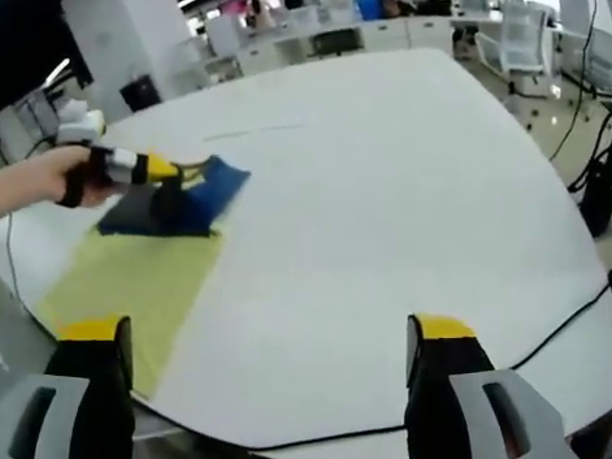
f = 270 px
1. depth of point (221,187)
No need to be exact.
Approximately 449 mm.
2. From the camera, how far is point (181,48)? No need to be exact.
Approximately 2201 mm.
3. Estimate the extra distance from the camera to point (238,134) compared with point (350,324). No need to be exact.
Approximately 377 mm.
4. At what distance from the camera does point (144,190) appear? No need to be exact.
Approximately 530 mm.
